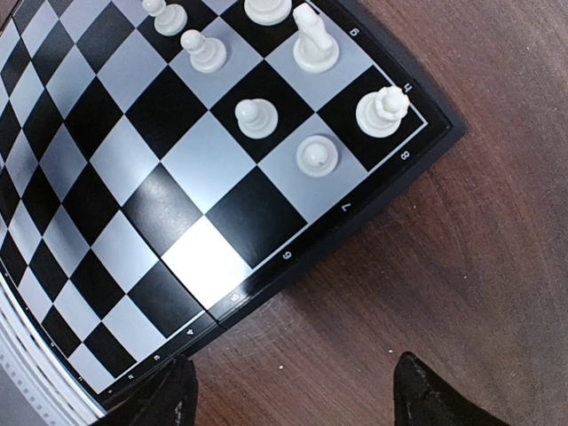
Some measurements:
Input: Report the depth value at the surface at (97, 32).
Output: That's 0.119 m.
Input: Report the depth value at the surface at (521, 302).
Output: That's 0.131 m.
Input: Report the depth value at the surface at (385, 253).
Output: That's 0.136 m.
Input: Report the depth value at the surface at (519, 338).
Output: That's 0.134 m.
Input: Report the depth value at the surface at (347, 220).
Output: That's 0.120 m.
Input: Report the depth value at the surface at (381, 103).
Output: That's 0.087 m.
